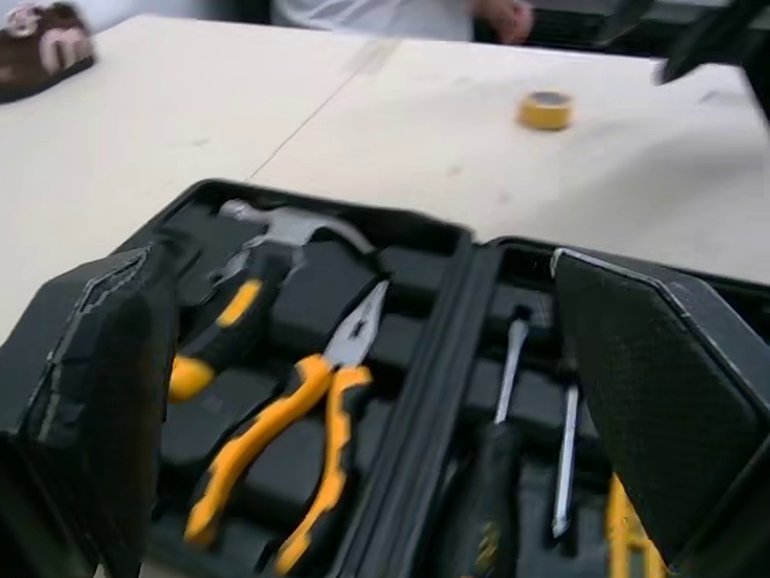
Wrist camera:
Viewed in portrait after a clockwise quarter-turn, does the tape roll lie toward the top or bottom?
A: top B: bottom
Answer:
B
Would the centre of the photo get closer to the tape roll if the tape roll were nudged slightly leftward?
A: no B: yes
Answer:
B
